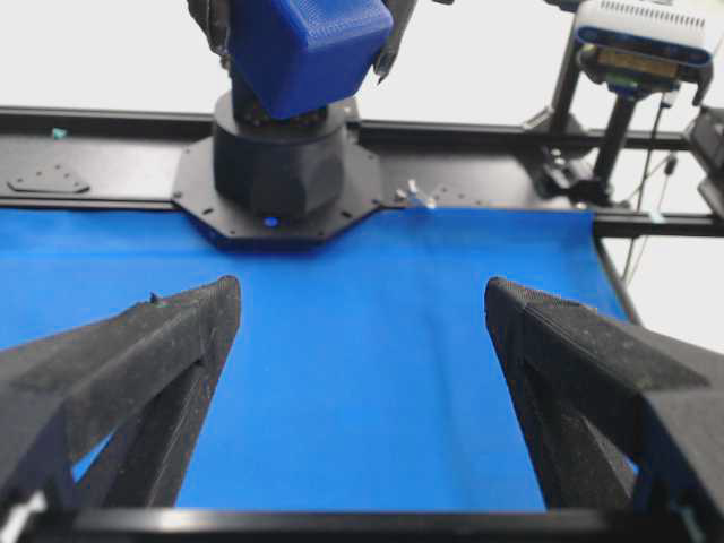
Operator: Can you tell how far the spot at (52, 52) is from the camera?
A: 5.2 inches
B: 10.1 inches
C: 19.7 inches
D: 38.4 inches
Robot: D
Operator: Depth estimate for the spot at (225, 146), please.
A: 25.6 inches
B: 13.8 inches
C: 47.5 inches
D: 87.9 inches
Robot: A
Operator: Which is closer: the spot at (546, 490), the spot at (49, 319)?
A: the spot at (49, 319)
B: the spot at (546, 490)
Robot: B
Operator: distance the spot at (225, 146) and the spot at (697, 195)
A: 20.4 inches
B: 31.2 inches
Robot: A
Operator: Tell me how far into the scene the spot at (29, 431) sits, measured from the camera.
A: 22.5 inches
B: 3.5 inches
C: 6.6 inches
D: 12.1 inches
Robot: B
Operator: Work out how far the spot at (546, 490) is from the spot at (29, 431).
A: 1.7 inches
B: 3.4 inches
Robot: B
